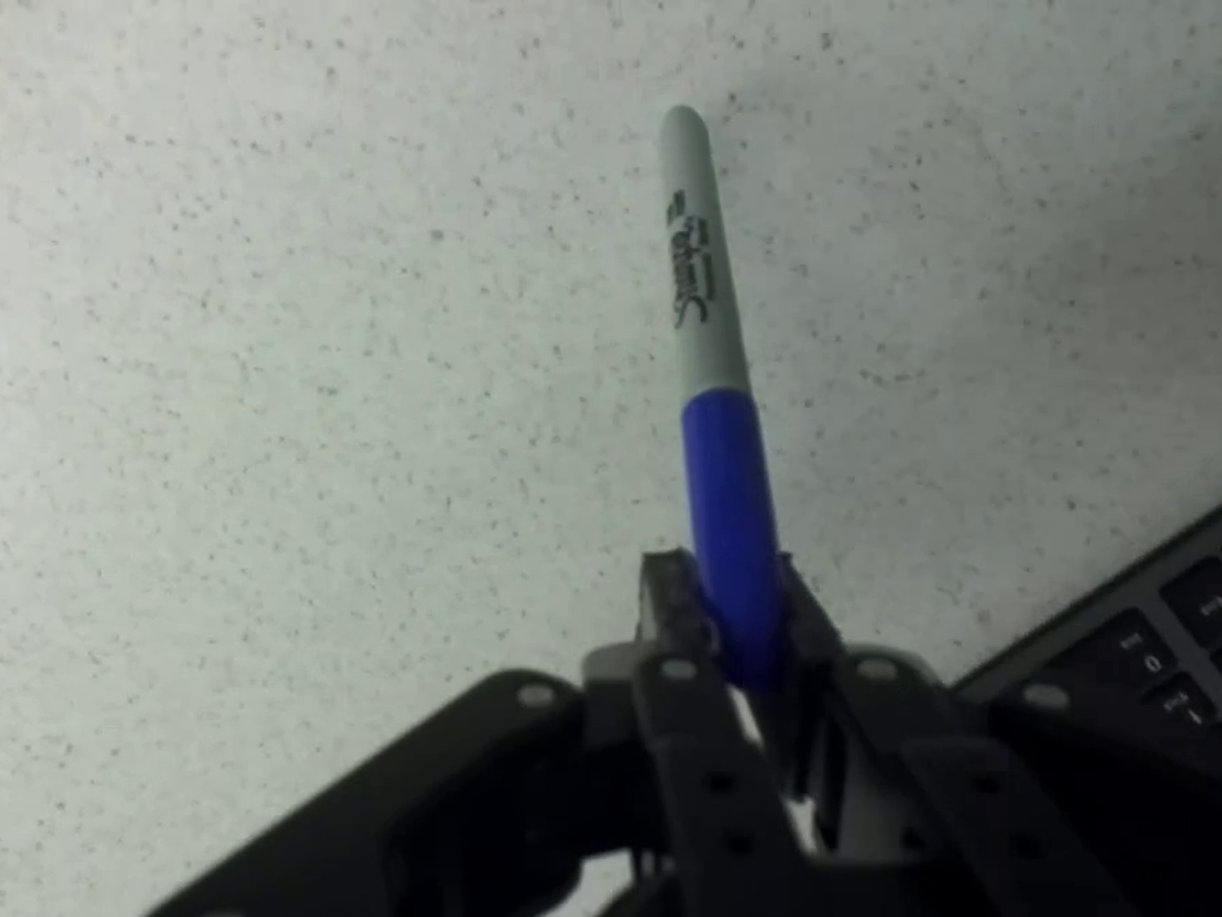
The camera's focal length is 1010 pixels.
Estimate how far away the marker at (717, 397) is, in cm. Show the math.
True size: about 1.1 cm
Opposite edges: (685, 403), (750, 393)
Size in pixels = sqrt((750 - 685)^2 + (403 - 393)^2) = 66 px
Distance from the camera = focal length * true size / size in pixels = 1010 * 1.1 / 66 = 16.8 cm
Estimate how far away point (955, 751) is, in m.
0.103
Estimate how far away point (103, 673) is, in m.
0.293
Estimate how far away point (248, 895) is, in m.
0.089
